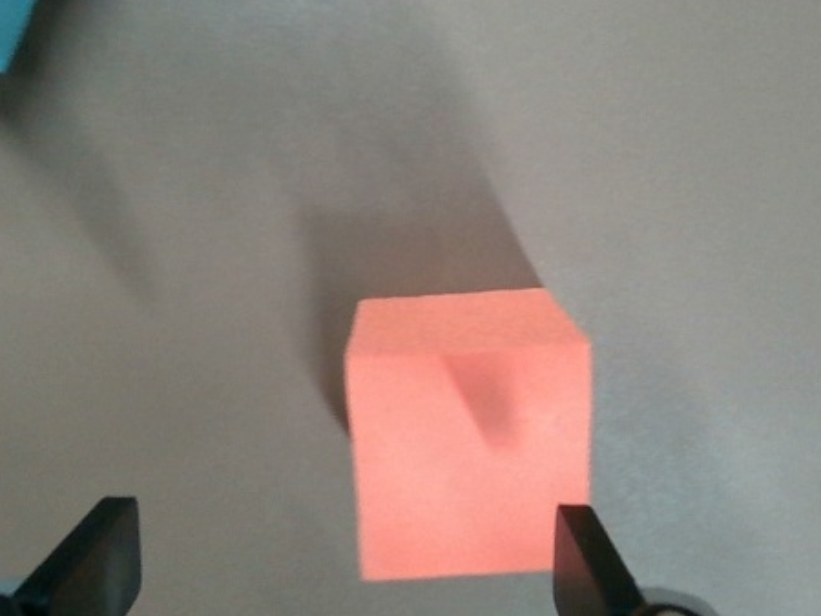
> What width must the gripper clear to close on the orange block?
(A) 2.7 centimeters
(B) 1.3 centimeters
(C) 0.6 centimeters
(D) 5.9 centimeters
(D) 5.9 centimeters
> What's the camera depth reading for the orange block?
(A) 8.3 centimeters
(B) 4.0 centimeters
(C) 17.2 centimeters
(C) 17.2 centimeters
